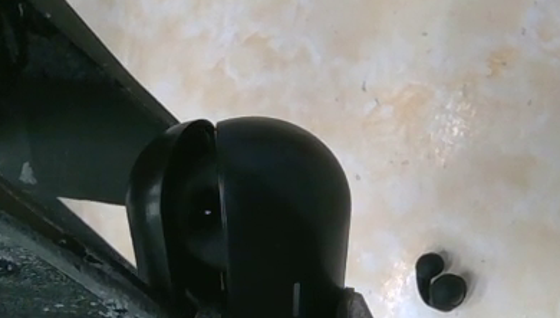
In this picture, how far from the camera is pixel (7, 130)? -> Its depth is about 0.17 m.
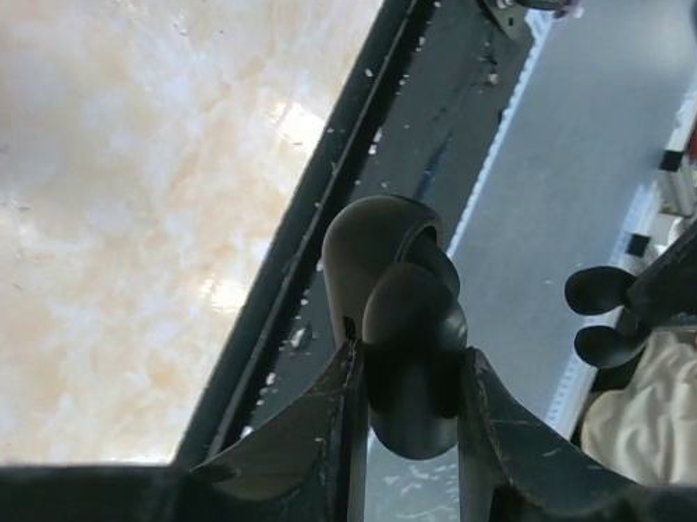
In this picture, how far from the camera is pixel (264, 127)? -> Its depth is about 0.31 m.
